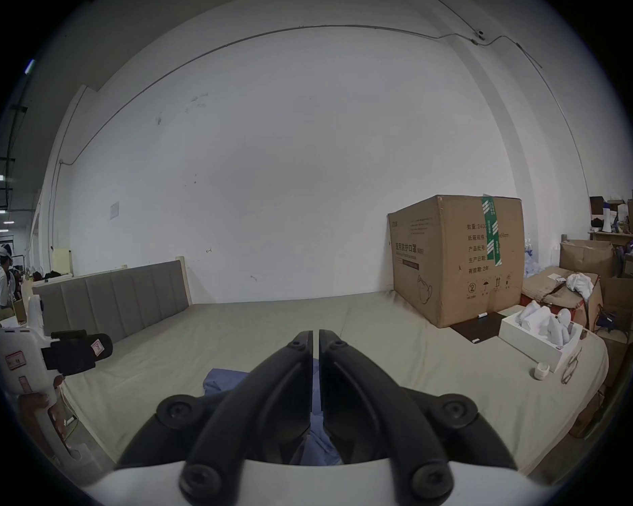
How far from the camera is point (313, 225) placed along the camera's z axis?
1.202 meters

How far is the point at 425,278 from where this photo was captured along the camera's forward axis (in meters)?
0.726

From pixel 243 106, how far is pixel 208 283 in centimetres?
141.2

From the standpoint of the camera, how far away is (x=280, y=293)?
1.243m

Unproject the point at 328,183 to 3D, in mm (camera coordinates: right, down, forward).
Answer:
(75, -446, 1177)

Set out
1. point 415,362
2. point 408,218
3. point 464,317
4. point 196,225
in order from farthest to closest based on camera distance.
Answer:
point 196,225
point 408,218
point 464,317
point 415,362

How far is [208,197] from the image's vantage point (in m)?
1.224

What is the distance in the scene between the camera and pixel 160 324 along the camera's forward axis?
32.54 inches

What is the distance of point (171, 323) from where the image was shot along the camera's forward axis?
0.859m

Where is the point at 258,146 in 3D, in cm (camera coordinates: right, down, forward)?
(-40.4, -75.3, 118.1)

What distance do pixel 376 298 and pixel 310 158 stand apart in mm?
981

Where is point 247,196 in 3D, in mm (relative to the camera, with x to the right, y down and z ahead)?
(-467, -382, 1209)

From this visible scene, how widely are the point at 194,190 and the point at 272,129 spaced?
2.421ft

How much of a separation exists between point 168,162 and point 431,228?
1958mm

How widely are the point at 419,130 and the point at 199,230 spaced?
178.8 centimetres

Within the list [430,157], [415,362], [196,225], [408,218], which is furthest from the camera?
[196,225]

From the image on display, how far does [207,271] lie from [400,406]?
1.477m

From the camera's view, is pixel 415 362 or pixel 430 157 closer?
pixel 415 362

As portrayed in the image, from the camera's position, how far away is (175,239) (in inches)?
49.64

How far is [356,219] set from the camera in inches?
46.68

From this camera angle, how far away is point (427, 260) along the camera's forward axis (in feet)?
2.311

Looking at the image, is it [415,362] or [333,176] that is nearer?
[415,362]
